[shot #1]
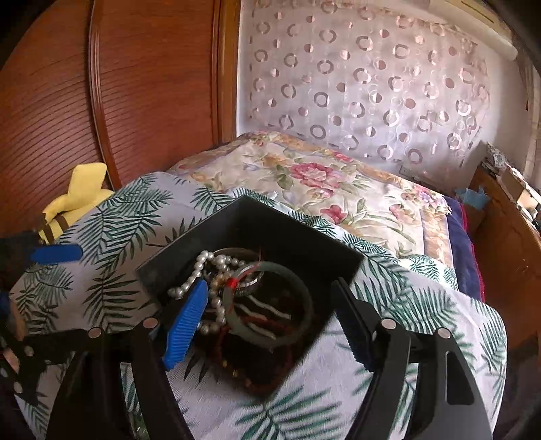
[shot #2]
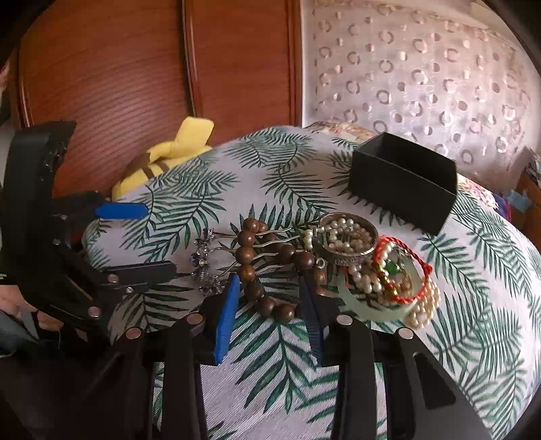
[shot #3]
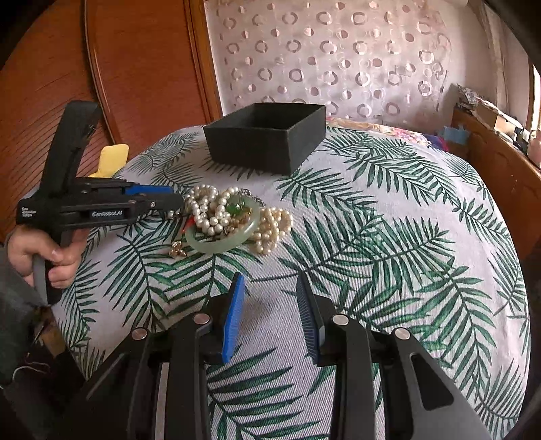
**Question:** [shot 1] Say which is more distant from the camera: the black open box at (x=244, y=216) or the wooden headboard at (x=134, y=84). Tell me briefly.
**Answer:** The wooden headboard is deeper.

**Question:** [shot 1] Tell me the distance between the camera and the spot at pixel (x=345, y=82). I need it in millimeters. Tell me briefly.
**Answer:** I'd say 1365 millimetres.

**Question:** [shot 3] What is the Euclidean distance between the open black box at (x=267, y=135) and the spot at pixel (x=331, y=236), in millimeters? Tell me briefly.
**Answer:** It's about 124 millimetres.

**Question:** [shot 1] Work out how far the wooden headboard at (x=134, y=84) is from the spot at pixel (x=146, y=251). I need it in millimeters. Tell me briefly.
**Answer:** It's about 826 millimetres.

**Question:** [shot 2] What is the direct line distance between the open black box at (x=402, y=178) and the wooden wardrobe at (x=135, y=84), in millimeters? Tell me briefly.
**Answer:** The distance is about 869 millimetres.

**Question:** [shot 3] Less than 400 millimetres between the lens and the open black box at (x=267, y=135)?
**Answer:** yes

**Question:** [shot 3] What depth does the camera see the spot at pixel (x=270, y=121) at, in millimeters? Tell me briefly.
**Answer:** Its depth is about 312 millimetres.

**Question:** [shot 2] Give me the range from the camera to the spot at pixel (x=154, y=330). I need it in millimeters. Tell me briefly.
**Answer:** 129 millimetres.

